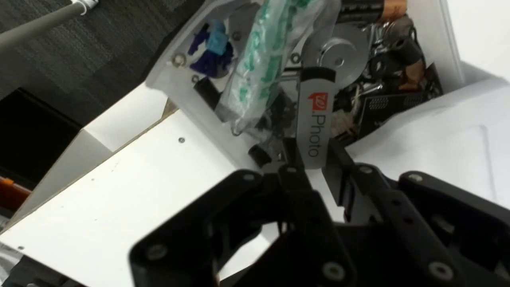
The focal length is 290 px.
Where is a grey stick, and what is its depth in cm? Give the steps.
Pixel: (311, 140)
Opposite edges: (313, 169), (319, 67)
Span in the image = √((319 − 313)² + (169 − 67)²) = 102 px
Physical span ≈ 5.5 cm
Depth = focal length × physical span / span in the image = 290 × 5.5 / 102 = 15.6 cm
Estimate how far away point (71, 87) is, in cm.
115.3
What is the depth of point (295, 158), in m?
0.14
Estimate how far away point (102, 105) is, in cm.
120.9
